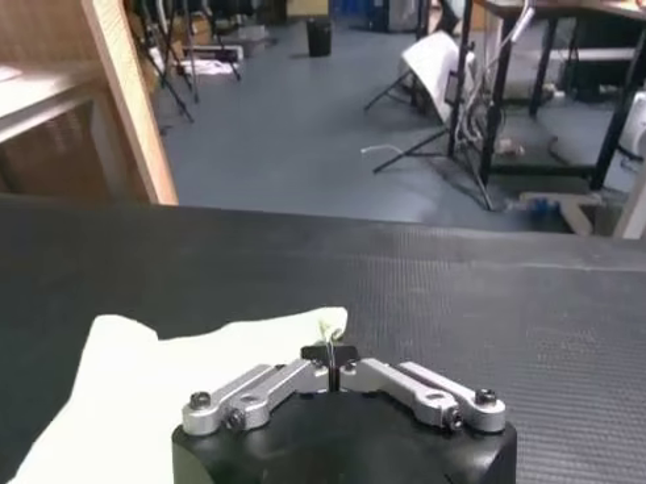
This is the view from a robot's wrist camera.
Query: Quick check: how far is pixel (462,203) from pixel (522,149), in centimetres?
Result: 69.3 cm
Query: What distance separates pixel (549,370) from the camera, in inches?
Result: 8.2 in
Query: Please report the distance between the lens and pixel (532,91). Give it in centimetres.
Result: 299.0 cm
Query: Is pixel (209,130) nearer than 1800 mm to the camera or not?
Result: no
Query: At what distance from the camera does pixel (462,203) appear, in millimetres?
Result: 1927 mm
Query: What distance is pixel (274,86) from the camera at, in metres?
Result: 3.753 m
